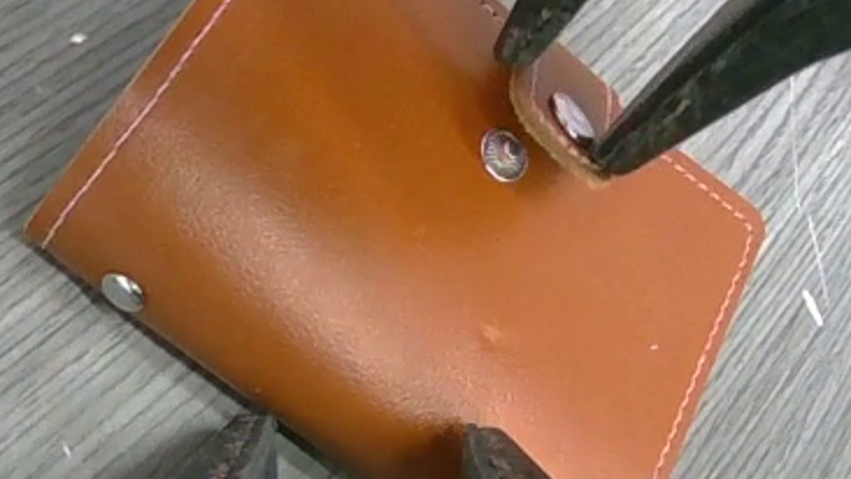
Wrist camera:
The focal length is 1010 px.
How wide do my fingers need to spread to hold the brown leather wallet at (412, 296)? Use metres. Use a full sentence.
Side to side, the width of the brown leather wallet at (412, 296) is about 0.104 m.
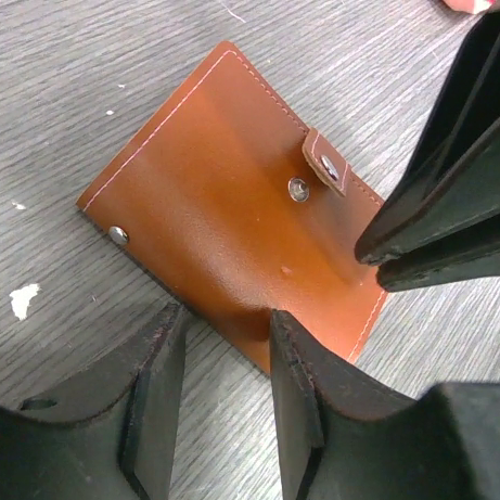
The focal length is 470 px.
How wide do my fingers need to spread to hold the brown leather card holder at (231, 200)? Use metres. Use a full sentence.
Side to side, the width of the brown leather card holder at (231, 200) is about 0.102 m.
